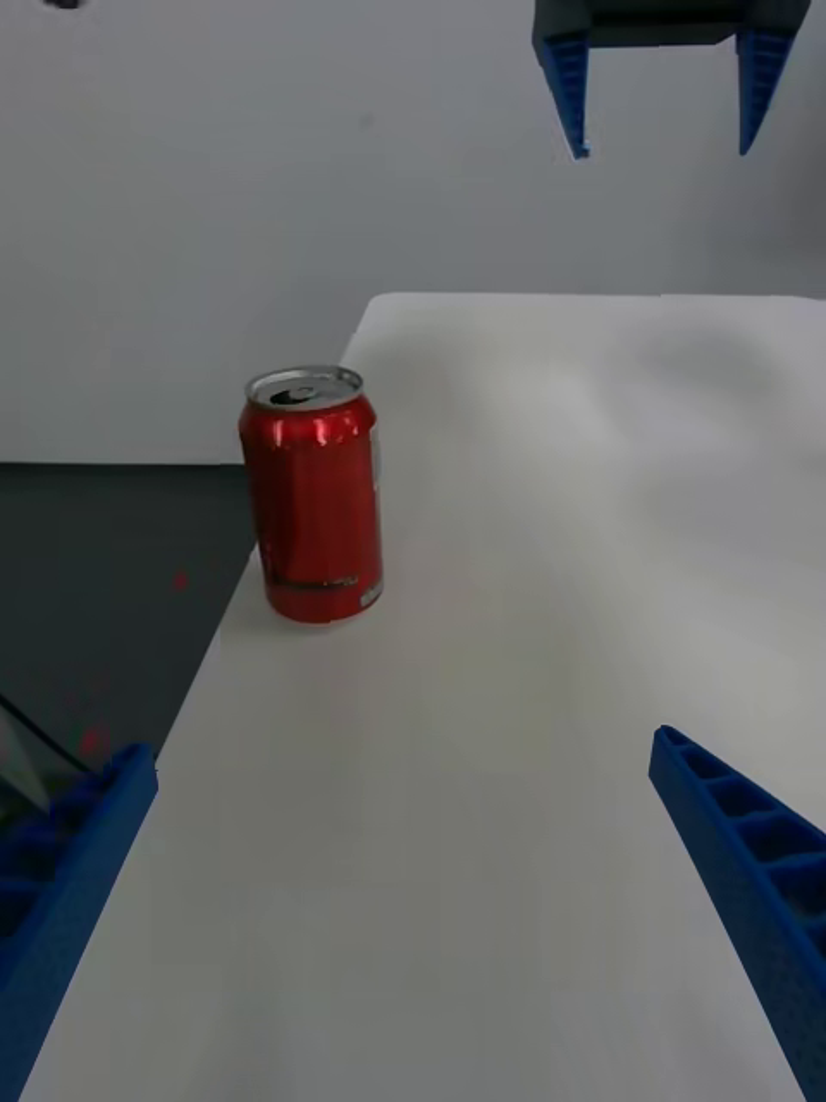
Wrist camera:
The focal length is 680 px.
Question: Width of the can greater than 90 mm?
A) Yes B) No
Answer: B

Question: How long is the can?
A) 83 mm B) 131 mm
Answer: B

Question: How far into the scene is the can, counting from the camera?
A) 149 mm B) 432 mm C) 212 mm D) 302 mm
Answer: D

